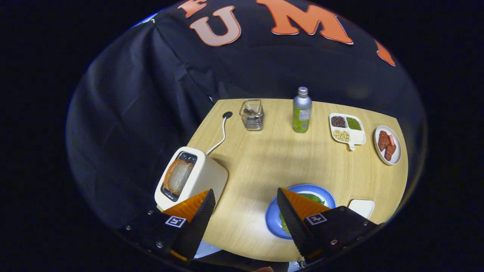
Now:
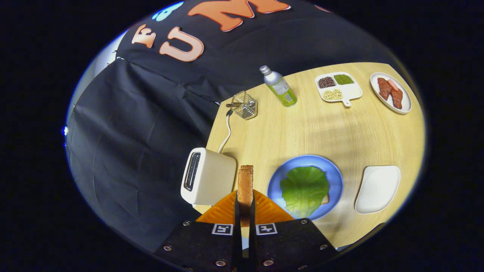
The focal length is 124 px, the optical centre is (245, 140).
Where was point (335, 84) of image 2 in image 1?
[345, 126]
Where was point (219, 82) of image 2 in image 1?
[223, 78]
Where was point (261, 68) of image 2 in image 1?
[301, 89]
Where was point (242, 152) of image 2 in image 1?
[237, 164]
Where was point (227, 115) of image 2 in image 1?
[224, 116]
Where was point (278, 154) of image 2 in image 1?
[279, 177]
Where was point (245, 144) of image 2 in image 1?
[241, 157]
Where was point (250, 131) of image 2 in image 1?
[251, 144]
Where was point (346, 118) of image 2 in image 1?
[346, 159]
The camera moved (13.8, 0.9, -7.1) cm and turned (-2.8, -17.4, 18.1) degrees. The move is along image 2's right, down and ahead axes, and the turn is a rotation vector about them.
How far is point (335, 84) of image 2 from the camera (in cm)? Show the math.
In image 1: (345, 126)
Lens distortion: too large to triangulate
Depth ≈ 31.4 cm
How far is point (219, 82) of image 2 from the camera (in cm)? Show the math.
In image 1: (223, 78)
Lens distortion: too large to triangulate
Depth ≈ 82.9 cm
